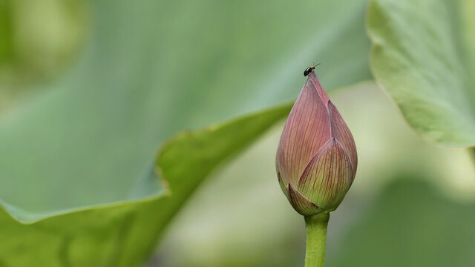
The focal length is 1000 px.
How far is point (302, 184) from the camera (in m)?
0.651
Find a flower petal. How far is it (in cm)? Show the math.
Pixel: (303, 133)
Opposite edges: (286, 183), (315, 76)
Apparent size = √((315 - 286)² + (183 - 76)²) = 111 px
Physical size ≈ 7.2 cm
Distance from the camera = focal length · physical size / apparent size = 1000 · 7.2 / 111 = 64.9 cm
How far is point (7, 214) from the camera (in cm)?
79.9
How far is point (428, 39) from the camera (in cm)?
85.6
